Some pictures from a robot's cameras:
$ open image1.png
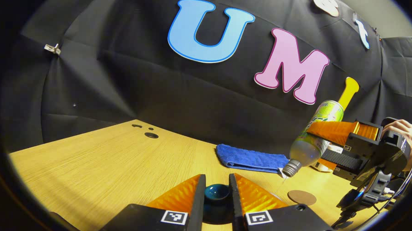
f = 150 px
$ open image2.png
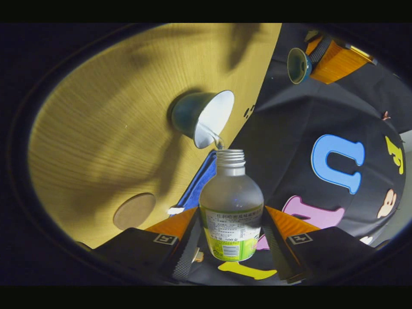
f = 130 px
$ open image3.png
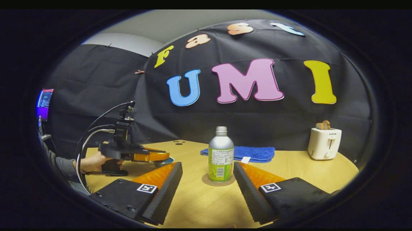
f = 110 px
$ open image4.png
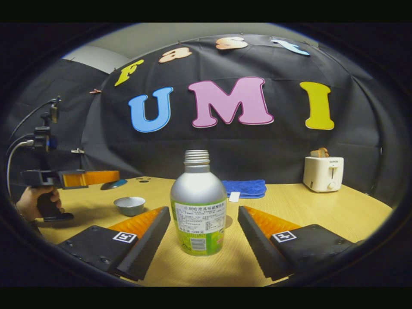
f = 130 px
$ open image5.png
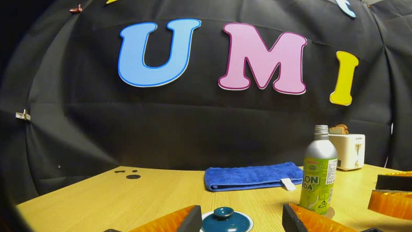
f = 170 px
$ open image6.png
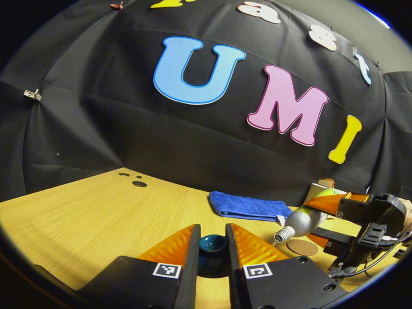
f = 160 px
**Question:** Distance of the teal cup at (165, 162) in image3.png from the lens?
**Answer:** 11.8 in

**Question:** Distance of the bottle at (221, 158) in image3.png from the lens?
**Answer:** 9.0 in

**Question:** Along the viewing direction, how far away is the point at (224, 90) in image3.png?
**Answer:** 24.8 in

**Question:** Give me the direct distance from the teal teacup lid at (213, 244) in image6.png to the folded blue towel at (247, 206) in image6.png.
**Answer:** 18.2 in

